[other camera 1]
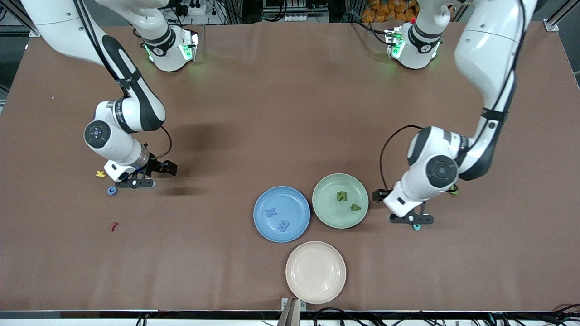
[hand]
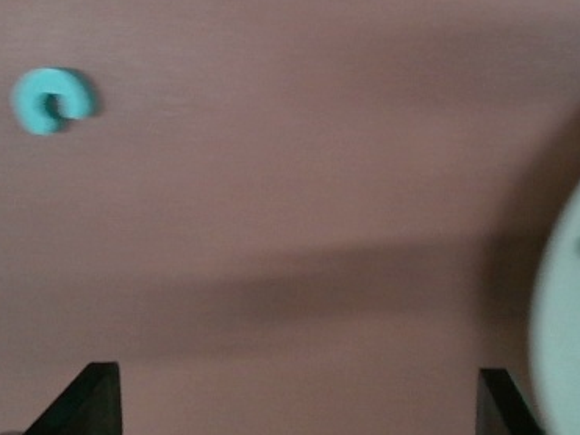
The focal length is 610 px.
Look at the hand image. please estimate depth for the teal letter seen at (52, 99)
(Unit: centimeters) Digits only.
22.5
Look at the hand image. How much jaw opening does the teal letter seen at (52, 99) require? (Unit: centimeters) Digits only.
2.9
